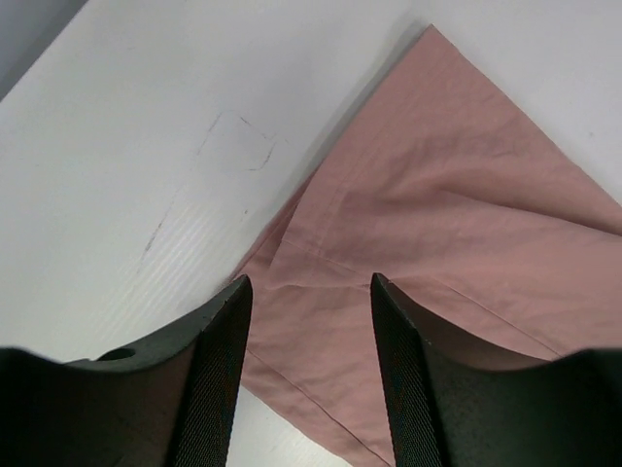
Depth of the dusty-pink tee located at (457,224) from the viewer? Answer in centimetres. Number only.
26.7

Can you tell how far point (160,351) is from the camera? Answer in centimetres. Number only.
7.7

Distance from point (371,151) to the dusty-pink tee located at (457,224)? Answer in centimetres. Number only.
8.0

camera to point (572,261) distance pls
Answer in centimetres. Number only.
27.6

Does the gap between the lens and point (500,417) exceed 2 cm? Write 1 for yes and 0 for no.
1

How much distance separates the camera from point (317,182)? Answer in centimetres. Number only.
25.6

